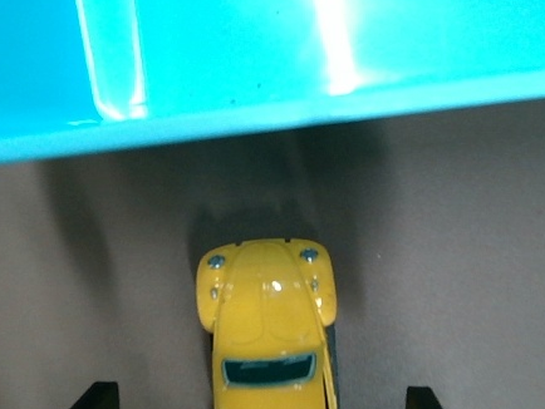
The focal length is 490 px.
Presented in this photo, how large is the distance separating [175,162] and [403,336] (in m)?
0.11

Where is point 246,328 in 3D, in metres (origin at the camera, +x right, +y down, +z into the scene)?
(-0.008, 0.041, 0.158)

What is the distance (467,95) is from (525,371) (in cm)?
14.8

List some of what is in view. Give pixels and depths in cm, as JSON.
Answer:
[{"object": "yellow beetle car", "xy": [270, 380], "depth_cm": 15.2}]

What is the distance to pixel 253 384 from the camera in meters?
0.15

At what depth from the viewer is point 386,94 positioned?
7.8 centimetres

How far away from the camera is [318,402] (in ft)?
0.50

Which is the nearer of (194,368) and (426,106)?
(426,106)

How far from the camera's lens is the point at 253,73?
172 millimetres

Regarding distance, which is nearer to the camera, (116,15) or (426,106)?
(426,106)

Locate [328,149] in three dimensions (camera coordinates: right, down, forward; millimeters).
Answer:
(20, -19, 174)

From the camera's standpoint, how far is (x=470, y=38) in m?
0.17

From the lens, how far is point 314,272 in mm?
162

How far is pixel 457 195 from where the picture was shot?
17.4 centimetres

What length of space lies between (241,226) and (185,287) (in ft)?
0.10

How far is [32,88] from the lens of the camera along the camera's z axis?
0.447 ft

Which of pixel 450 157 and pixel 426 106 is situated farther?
pixel 450 157

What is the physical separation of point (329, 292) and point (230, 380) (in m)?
0.04
